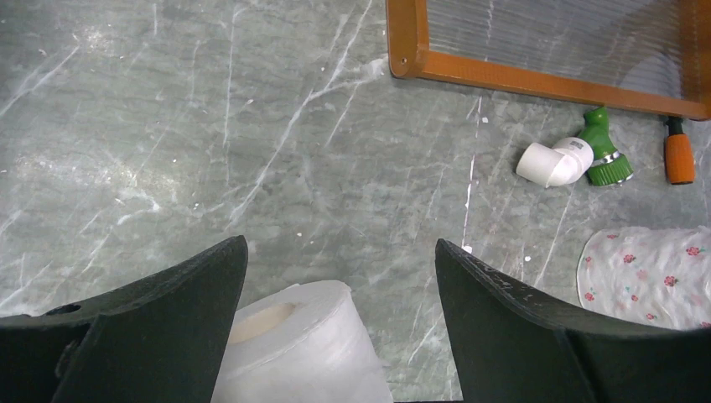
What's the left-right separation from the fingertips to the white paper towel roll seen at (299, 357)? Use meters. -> left 0.018 meters
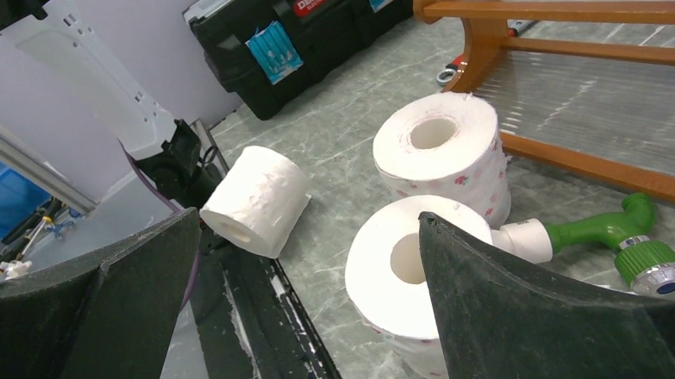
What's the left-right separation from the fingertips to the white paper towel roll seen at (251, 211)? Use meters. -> left 0.074 meters
